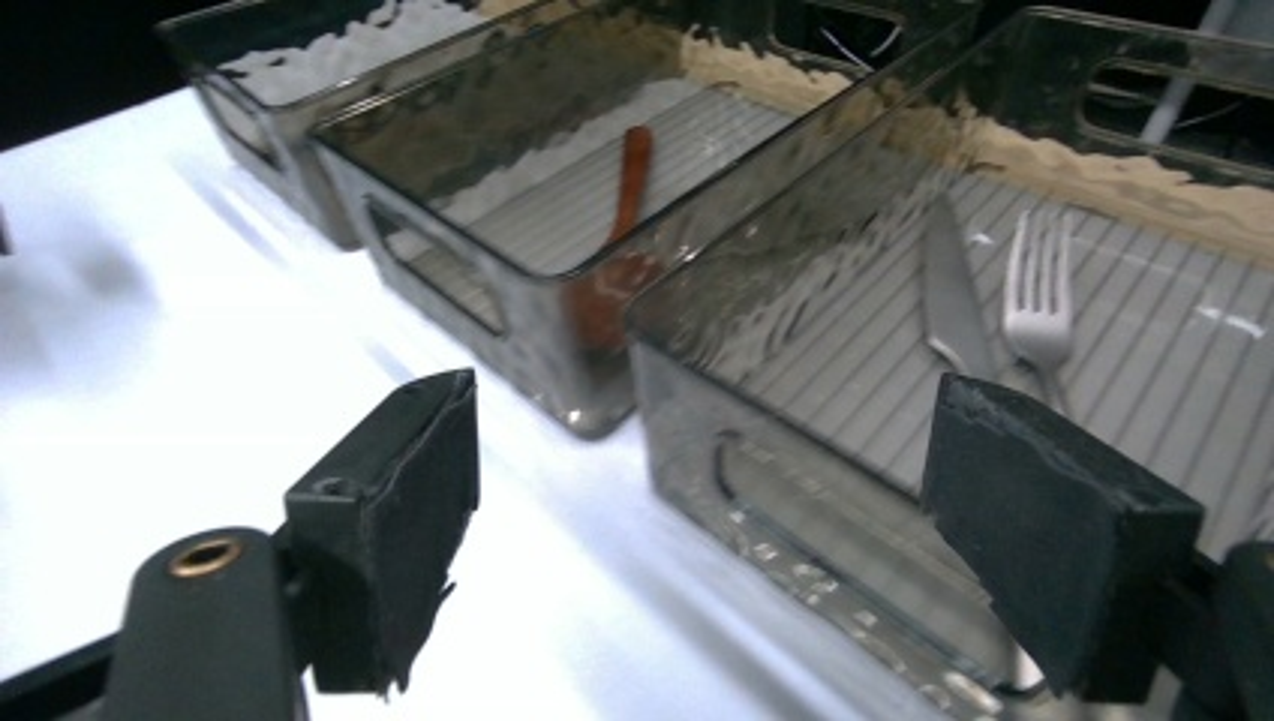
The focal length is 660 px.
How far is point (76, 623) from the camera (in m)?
0.205
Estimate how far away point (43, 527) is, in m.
0.231
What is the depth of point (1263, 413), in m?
0.219
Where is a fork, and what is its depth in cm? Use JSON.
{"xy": [1035, 292], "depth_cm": 26.6}
